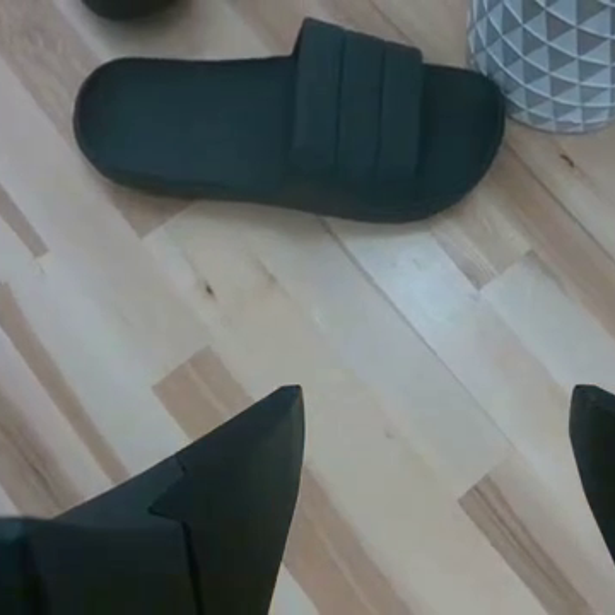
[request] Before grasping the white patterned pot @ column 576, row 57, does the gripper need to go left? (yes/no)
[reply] no
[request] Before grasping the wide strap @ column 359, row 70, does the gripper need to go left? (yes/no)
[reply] yes
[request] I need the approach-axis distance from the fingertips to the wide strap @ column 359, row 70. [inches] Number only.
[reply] 8.6
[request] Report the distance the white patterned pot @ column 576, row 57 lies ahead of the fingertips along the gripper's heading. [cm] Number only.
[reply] 21.5
